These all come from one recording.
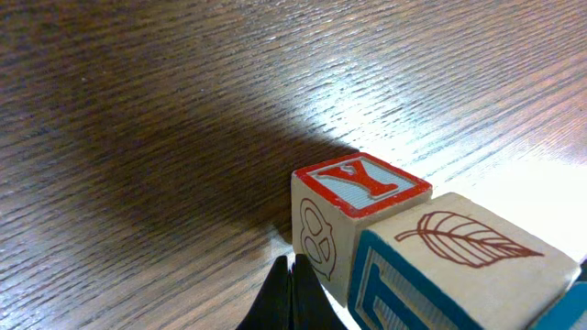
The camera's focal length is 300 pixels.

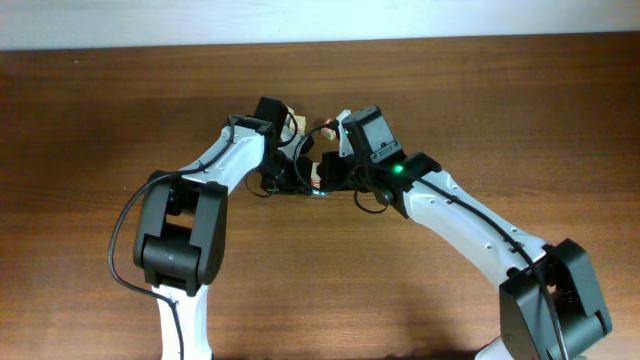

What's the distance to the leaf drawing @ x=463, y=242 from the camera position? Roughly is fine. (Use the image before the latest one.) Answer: 6 cm
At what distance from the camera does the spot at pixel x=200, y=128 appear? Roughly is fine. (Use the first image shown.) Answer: 7 cm
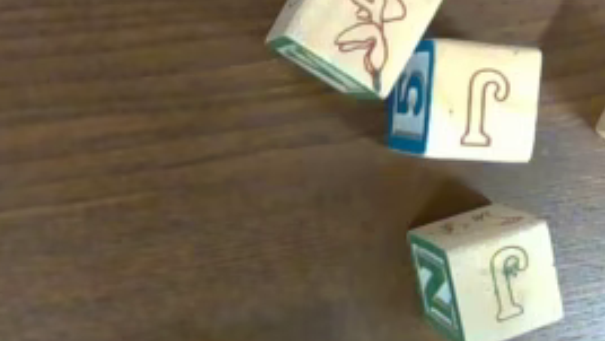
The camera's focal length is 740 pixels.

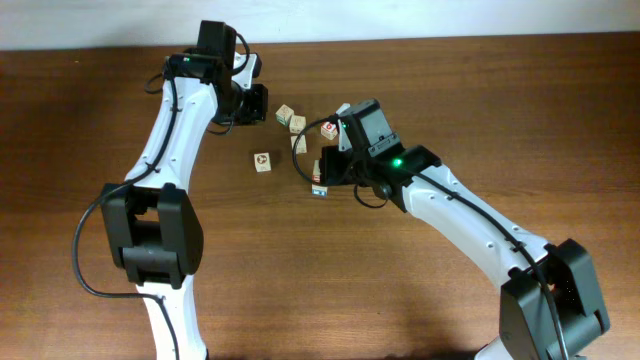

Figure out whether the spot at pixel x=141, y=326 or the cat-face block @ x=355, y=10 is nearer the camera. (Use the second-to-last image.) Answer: the cat-face block @ x=355, y=10
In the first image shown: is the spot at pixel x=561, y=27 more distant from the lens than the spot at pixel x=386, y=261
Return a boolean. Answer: true
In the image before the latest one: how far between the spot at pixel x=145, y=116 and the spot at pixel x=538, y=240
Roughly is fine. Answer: 11 cm
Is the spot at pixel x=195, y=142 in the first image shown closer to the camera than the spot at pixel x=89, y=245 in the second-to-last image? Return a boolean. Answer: true
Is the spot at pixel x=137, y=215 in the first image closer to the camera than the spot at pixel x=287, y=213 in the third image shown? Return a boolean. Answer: true
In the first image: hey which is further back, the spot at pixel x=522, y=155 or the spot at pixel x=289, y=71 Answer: the spot at pixel x=522, y=155
